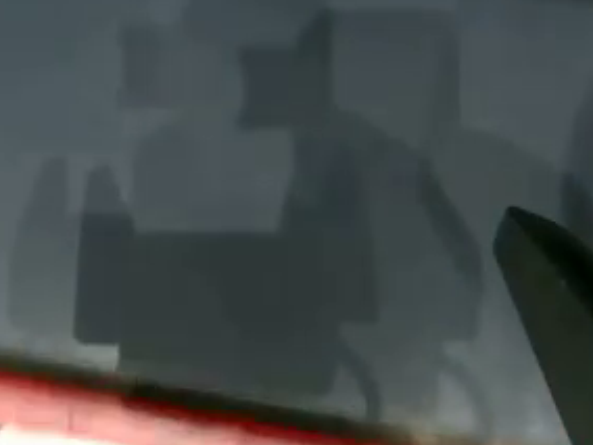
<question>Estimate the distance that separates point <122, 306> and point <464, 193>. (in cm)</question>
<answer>That's roughly 10.4cm.</answer>
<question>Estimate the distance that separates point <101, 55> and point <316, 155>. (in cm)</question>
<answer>That's roughly 7.1cm.</answer>
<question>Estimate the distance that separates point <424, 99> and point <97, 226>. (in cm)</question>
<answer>That's roughly 10.3cm.</answer>
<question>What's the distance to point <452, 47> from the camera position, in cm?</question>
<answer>Point <452, 47> sits about 21.5cm away.</answer>
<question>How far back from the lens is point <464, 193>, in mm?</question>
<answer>208mm or so.</answer>
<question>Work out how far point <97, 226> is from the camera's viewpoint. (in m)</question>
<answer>I'd estimate 0.194m.</answer>
